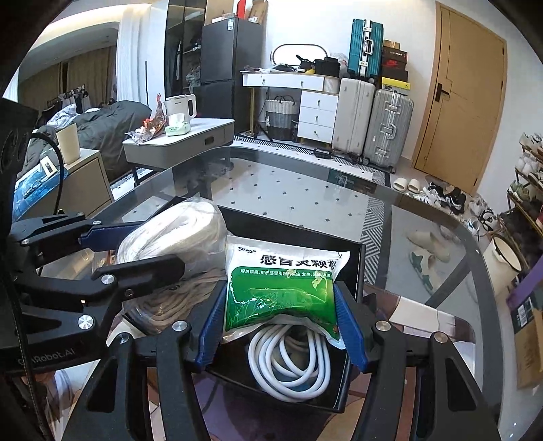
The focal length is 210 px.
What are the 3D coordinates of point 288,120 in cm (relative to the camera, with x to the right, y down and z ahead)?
(6.8, -113.7, 184.3)

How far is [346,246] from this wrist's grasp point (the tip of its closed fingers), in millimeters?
58

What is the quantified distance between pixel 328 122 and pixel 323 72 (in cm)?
49.8

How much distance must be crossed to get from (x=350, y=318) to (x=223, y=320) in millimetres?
61

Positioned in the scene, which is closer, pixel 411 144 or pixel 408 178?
pixel 408 178

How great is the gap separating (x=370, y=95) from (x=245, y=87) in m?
1.31

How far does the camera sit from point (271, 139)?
2.04 metres

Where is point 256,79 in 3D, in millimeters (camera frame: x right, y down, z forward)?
(-249, -1530, 1621)

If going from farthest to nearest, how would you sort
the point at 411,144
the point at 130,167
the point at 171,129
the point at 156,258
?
the point at 411,144
the point at 130,167
the point at 171,129
the point at 156,258

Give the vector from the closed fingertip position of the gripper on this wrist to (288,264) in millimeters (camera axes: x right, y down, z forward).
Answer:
(3, -19, -8)

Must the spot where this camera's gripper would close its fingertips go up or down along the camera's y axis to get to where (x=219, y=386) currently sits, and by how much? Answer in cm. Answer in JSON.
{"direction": "down", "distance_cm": 8.0}

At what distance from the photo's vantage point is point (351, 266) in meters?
0.14

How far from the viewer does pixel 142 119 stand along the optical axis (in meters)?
1.30

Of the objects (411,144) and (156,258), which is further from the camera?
(411,144)

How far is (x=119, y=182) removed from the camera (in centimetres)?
126.3

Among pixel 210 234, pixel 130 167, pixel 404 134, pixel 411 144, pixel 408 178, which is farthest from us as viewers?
pixel 411 144

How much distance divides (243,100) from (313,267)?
7.804ft

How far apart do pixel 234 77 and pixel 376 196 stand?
2102 millimetres

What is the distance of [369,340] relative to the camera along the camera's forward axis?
2.69 inches

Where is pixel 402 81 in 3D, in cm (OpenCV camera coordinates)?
(102.8, -130.6, 118.1)

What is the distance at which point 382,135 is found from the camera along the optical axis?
1.47m

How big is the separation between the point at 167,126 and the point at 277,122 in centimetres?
127.6

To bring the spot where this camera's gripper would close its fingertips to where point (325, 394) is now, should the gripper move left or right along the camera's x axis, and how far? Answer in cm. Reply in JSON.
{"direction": "right", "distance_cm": 1.9}

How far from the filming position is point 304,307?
0.330ft

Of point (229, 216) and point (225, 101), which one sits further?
point (225, 101)

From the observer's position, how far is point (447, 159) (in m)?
1.63

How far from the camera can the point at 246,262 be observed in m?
0.12
